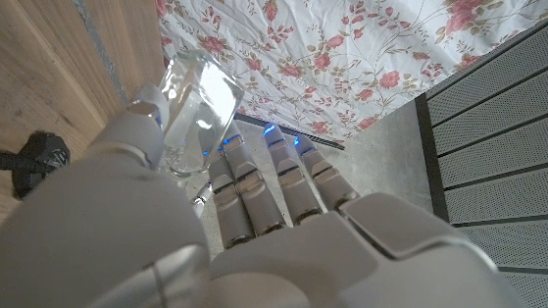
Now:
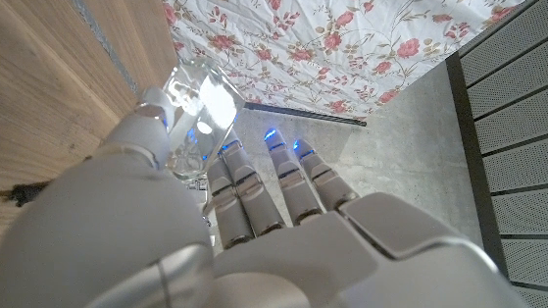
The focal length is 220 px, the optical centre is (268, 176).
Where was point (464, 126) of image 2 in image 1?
[429, 160]
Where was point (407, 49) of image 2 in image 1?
[388, 80]
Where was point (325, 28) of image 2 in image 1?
[316, 48]
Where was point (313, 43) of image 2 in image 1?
[303, 60]
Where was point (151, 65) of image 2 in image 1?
[133, 50]
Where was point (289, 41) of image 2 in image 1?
[280, 55]
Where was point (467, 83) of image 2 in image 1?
[432, 123]
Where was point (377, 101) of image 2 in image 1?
[357, 127]
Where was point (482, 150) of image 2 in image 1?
[444, 184]
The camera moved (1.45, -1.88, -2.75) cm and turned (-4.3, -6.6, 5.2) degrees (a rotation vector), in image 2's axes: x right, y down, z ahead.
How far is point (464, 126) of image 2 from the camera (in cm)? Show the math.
Match in image 1: (429, 160)
Lens distortion: small
Without the rotation = (429, 160) rotated by (4.3, 6.6, -5.2) degrees = (471, 123)
Disparity in x = 471 - 464 = 7 px, too small to triangulate
Estimated depth ≈ 130.6 cm
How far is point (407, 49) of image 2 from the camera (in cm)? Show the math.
Match in image 1: (388, 80)
Lens distortion: small, but non-square pixels can throw off triangulation
Estimated depth ≈ 64.1 cm
